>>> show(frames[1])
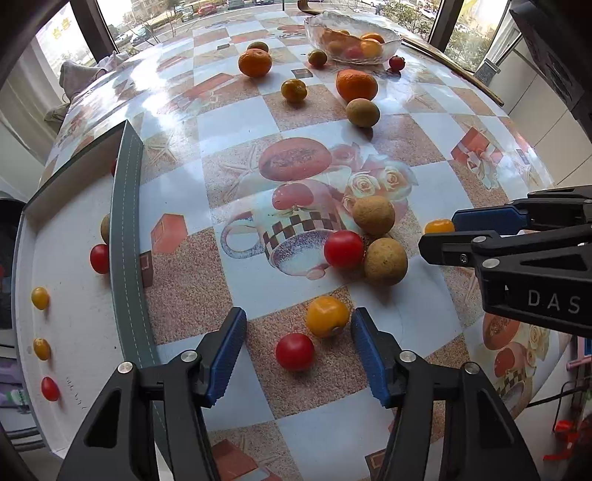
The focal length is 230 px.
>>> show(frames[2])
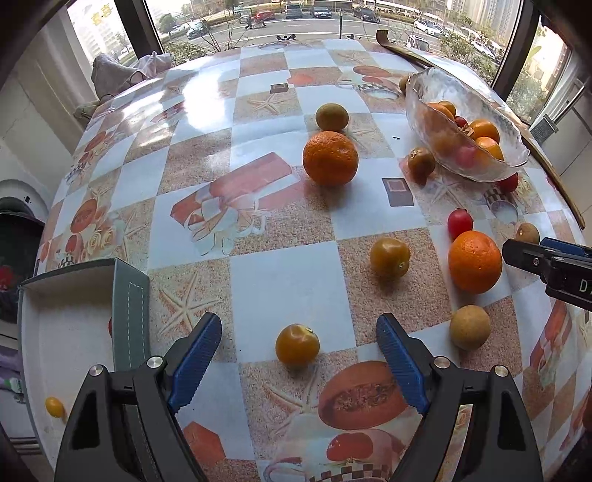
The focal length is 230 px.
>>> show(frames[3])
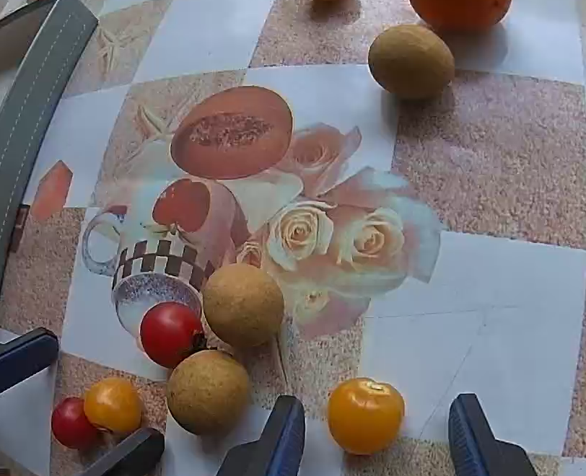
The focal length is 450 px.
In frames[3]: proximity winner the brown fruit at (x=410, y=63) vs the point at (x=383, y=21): the brown fruit at (x=410, y=63)
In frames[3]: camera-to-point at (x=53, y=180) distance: 203 mm
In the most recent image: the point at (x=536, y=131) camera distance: 128 mm
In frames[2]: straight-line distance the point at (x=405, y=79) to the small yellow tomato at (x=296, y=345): 283 mm
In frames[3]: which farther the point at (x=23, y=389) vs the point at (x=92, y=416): the point at (x=23, y=389)
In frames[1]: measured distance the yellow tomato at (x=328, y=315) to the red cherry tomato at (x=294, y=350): 23 mm
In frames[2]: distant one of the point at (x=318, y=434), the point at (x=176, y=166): the point at (x=176, y=166)
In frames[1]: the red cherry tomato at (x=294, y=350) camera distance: 104 mm
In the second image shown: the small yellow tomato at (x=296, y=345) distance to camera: 100 mm
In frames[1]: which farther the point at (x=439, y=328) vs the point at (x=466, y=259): the point at (x=439, y=328)
